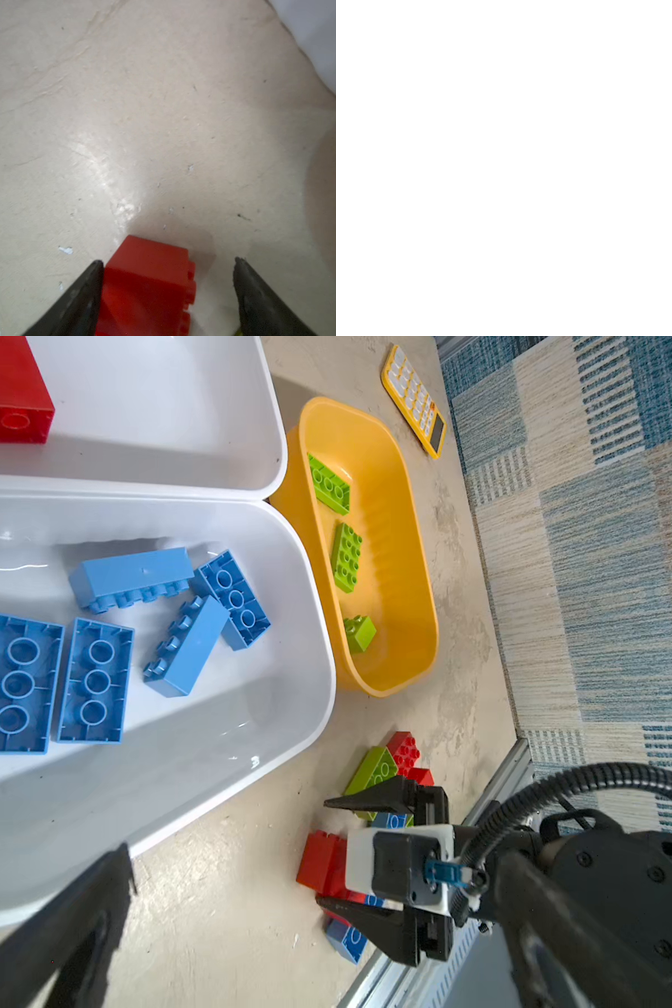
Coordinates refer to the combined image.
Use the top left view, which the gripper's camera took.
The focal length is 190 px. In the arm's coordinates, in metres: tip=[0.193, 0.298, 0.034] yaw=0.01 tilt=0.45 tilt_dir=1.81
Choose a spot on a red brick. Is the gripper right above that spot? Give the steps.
Red brick: at (153, 279)
Going straight down, the gripper lands at: (167, 273)
Gap right in the image ≈ -0.005 m
Gap up in the image ≈ 0.004 m
Image right, in the arm's axes = (cos(yaw), sin(yaw)) = (cos(0.01), sin(0.01)) = (1.000, 0.010)
Image up, in the arm's axes = (-sin(yaw), cos(yaw)) = (-0.010, 1.000)
Move = gap right × image right + gap up × image up = -0.005 × (1.000, 0.010) + 0.004 × (-0.010, 1.000) = (-0.005, 0.004) m
New position = tip + move = (0.193, 0.298) + (-0.005, 0.004) = (0.188, 0.302) m
Length of the move = √((-0.005)² + 0.004²) = 0.006 m
Lined up (within 0.02 m)? 0.006 < 0.02, so yes
